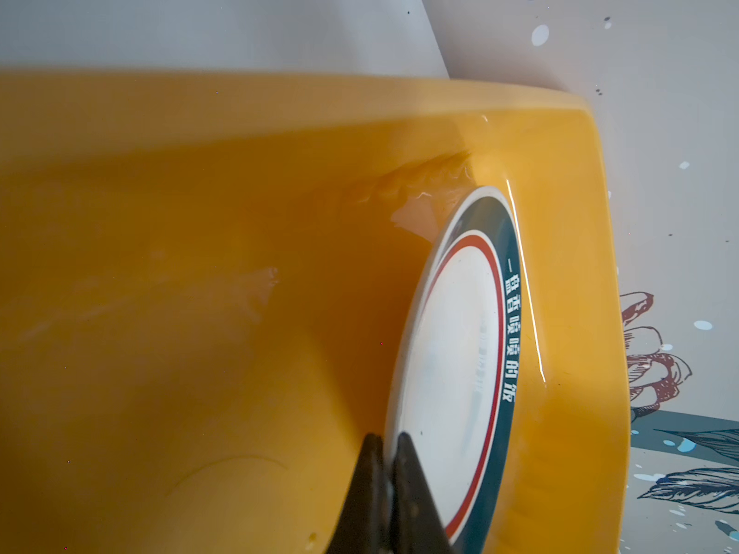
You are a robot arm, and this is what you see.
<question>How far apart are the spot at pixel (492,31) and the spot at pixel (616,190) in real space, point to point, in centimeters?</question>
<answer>13.5 centimeters</answer>
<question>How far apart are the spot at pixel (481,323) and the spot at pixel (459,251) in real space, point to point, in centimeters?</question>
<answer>5.4 centimeters</answer>
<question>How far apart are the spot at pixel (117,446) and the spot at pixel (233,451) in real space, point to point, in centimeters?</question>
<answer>3.1 centimeters</answer>
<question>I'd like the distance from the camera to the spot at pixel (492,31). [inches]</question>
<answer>7.5 inches</answer>
